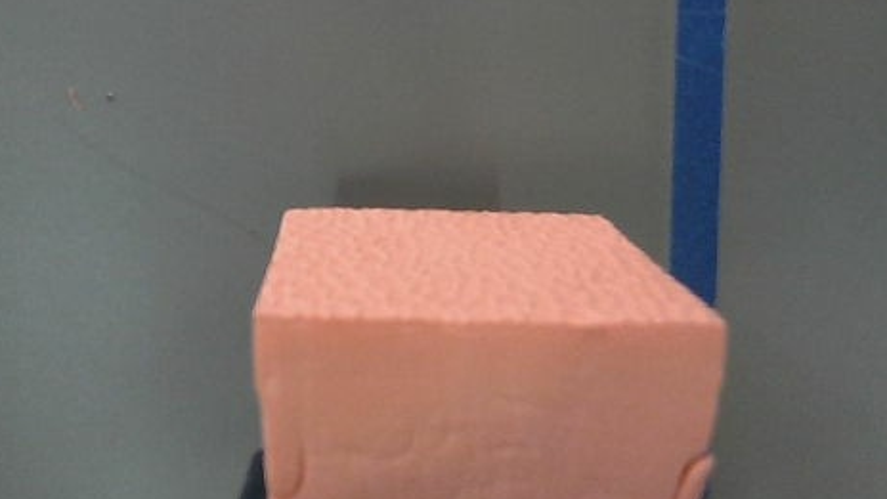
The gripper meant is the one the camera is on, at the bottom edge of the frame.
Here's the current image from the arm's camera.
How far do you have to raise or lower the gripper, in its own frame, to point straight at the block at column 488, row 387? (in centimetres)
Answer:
up 3.5
